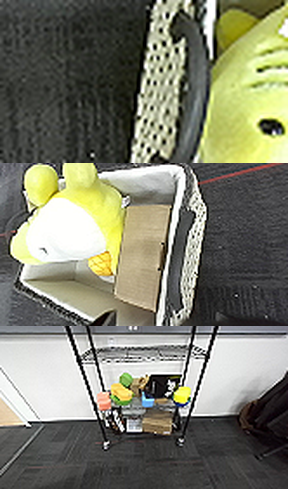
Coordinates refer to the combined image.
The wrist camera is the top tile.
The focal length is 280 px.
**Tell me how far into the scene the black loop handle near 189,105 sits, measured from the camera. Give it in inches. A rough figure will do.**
About 7 inches.

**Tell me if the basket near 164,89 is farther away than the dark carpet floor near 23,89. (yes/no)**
No.

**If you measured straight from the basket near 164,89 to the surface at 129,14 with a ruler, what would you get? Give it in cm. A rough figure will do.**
About 14 centimeters.

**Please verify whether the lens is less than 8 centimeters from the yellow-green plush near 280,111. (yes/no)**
No.

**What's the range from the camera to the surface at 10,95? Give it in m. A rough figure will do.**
About 0.35 meters.

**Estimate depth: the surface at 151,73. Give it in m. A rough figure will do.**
About 0.34 meters.

